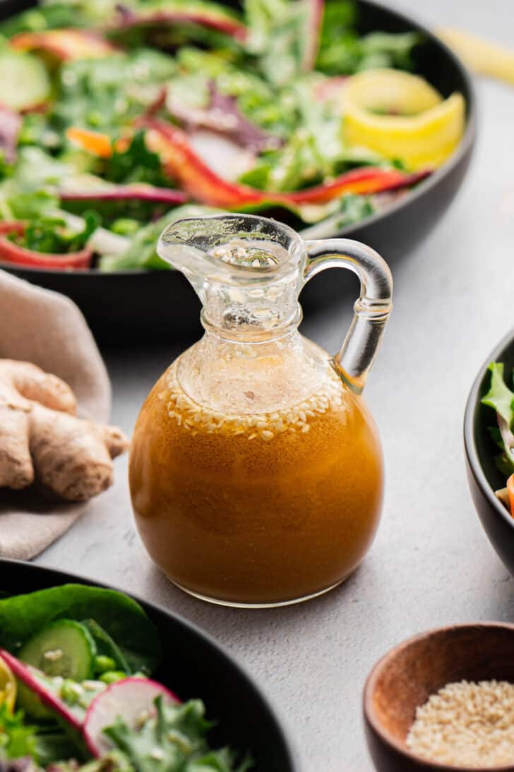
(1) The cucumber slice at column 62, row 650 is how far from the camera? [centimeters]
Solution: around 52.1 cm
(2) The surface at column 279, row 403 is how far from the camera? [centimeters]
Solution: around 55.0 cm
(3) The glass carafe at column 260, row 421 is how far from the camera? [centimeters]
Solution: around 54.4 cm
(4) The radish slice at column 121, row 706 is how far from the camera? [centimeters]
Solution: around 49.4 cm
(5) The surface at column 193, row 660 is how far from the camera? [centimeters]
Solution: around 51.6 cm
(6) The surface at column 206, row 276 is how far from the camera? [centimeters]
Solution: around 53.6 cm
